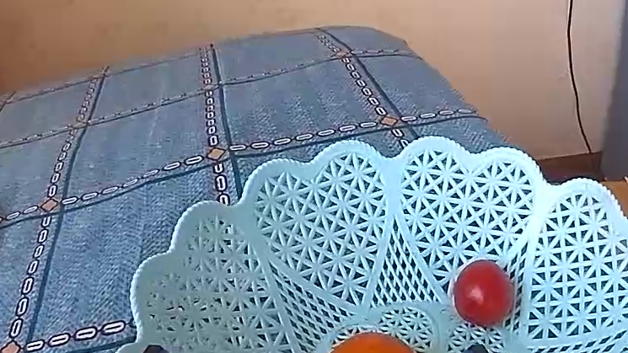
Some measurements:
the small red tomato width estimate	3 cm
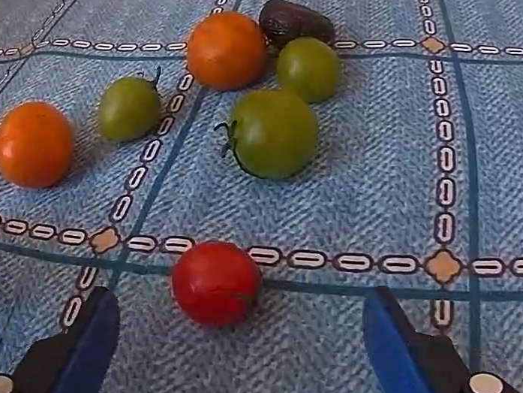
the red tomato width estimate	3 cm
